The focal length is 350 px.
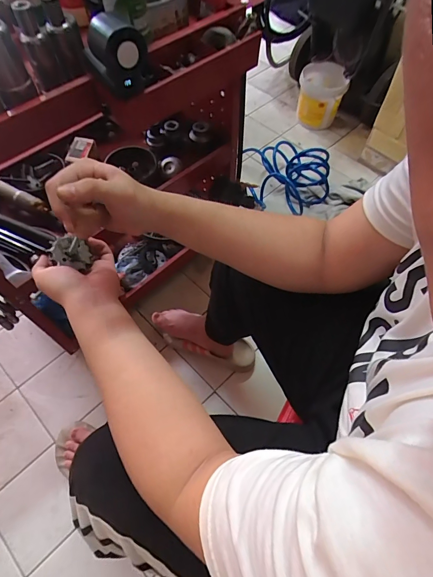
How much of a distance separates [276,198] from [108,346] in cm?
120.4

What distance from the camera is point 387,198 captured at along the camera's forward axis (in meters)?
0.359

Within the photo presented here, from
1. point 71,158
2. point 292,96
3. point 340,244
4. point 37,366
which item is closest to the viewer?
point 340,244

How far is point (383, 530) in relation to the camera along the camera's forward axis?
126 mm

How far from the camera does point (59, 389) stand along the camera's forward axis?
1.008 meters

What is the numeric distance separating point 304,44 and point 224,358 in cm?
174.1

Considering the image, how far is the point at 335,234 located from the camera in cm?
42.8

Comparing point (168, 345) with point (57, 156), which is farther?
point (168, 345)

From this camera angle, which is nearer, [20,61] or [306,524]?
[306,524]

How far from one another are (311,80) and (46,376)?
1.595 metres

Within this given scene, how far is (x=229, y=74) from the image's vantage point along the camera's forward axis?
672 mm

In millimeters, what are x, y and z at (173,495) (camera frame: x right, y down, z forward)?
(-37, 181, 304)

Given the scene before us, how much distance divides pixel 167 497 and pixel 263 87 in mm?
2218

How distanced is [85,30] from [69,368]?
863 millimetres

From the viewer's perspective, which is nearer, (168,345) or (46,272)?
(46,272)

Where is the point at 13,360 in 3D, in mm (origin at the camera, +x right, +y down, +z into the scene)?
(-616, 217, 1053)

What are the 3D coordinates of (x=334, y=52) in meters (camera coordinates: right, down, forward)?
(0.509, -1.015, 1.498)

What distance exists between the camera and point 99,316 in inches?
16.17

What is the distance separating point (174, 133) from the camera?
98.4cm

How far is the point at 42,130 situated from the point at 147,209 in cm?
33.1

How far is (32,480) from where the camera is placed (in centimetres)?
88.5

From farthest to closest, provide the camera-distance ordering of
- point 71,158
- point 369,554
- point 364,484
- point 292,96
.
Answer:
point 292,96 > point 71,158 > point 364,484 > point 369,554

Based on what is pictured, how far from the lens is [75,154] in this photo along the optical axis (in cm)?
91.3
